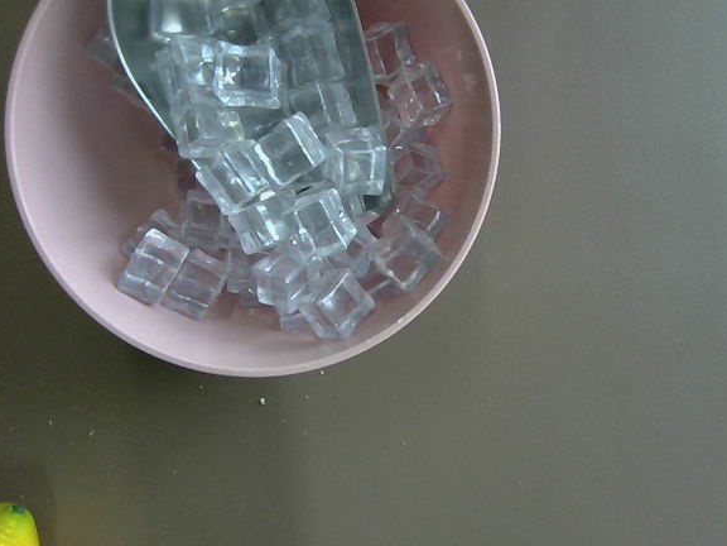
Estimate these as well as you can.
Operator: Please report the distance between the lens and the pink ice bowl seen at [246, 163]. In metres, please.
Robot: Approximately 0.245 metres
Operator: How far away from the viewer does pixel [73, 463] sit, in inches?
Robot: Approximately 13.4 inches
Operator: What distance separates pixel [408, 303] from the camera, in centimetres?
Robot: Approximately 24.7 centimetres
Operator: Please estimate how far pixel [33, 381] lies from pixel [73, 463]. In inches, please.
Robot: Approximately 2.1 inches
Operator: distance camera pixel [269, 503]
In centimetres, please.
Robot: Approximately 34.0 centimetres
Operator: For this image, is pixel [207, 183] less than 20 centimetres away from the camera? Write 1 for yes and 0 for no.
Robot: 0
